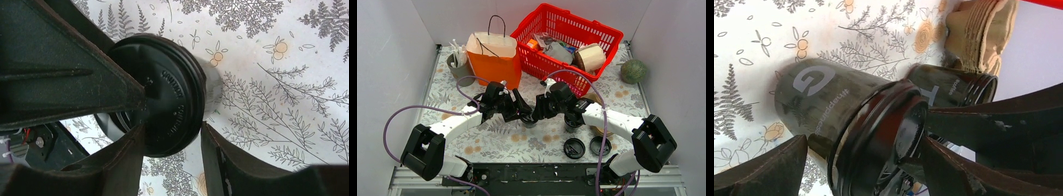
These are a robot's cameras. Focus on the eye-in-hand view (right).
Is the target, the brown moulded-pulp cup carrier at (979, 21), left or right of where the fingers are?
right
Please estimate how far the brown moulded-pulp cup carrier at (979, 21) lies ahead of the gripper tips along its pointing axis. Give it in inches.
8.3
